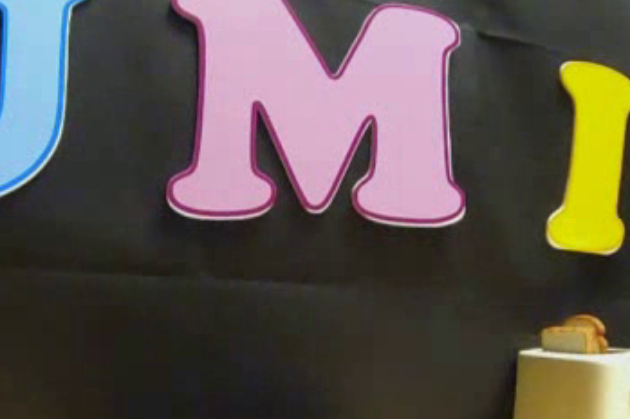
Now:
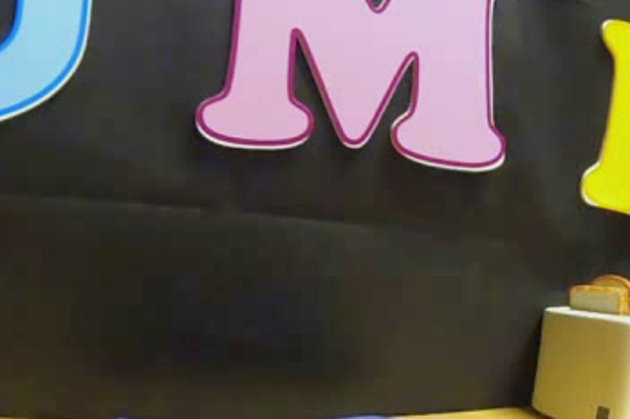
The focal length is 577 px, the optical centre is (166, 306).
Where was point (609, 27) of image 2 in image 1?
[567, 70]
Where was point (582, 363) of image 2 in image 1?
[553, 403]
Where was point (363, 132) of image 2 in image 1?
[325, 198]
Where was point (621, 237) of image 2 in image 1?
[594, 274]
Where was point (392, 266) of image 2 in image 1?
[360, 320]
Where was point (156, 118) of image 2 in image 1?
[130, 192]
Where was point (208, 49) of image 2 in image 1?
[175, 126]
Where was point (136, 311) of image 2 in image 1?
[119, 371]
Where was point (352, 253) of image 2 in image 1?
[320, 310]
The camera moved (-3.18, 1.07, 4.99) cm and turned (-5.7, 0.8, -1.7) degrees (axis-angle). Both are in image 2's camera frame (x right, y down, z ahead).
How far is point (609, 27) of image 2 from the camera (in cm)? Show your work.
Match in image 1: (567, 70)
Lens distortion: too large to triangulate
Depth ≈ 53.0 cm
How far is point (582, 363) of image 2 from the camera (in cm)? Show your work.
Match in image 1: (553, 403)
Lens distortion: too large to triangulate
Depth ≈ 57.3 cm
